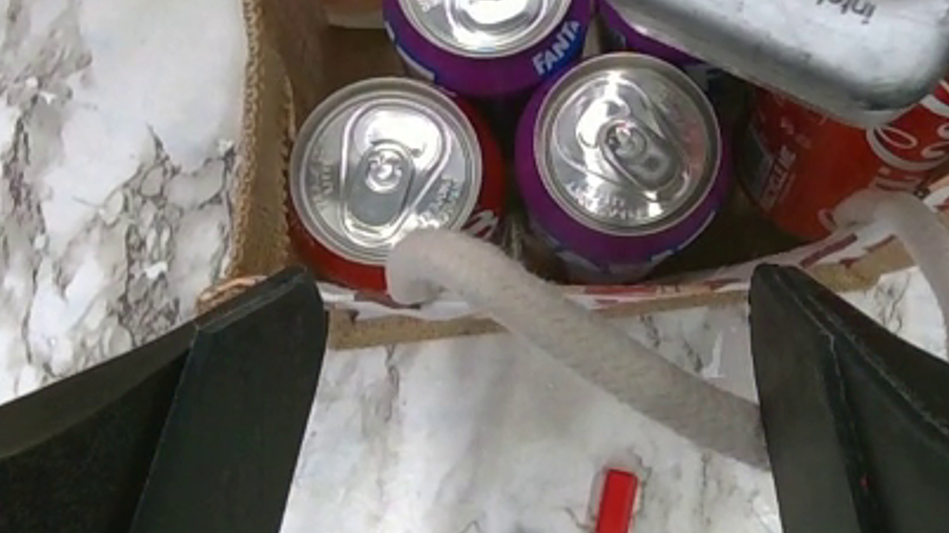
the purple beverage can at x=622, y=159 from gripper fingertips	4.7 inches
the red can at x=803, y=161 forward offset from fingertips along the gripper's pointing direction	3.5 inches
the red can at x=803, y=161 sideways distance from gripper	2.8 inches right
